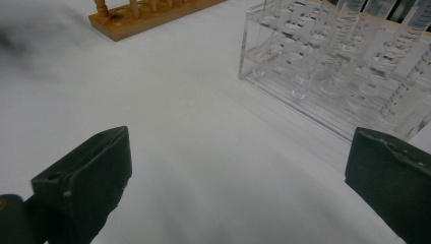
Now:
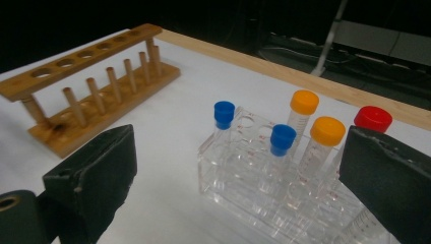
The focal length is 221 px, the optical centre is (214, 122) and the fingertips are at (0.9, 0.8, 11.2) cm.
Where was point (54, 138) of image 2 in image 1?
[110, 23]
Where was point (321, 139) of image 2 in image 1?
out of view
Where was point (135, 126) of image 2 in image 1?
[183, 29]
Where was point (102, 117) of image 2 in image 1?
[153, 14]
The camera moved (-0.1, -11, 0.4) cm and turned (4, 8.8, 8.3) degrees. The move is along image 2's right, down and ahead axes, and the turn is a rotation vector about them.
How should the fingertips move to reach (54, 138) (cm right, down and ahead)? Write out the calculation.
In image 1: (110, 23)
Lens distortion: small
Corrected for the turn = (110, 23) rotated by (-4, -8.8, -8.3) degrees = (55, 52)
Parallax in y = 52 - 138 = -86 px
Pixels from centre = 52 - 122 = -70 px
Depth = (focal length * move down - pixels from centre * move ahead) / parallax = (221 * (-11) - (-70) * 0.4) / (-86) = (-2431 - (-28)) / (-86) = -2403 / (-86) = 27.9 cm
Right of the camera ≈ -20.4 cm
Down from the camera ≈ 2.1 cm
Offset = (right, down, depth) - fingertips = (-20.4, 2.1, 27.9) - (0.9, 0.8, 11.2) = (-21.3, 1.3, 16.7) cm
Between the fingers? no
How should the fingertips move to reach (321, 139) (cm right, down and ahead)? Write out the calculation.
In image 1: out of view, so can't triangulate
Depth by eye ≈ 15.2 cm
Right of the camera = (x - centre x) * depth / focal length = (321 - 214) * 15.2 / 221 = 7.4 cm
Down from the camera = (y - centre y) * depth / focal length = (139 - 122) * 15.2 / 221 = 1.2 cm
Offset = (right, down, depth) - fingertips = (7.4, 1.2, 15.2) - (0.9, 0.8, 11.2) = (6.5, 0.4, 4.0) cm
Between the fingers? no
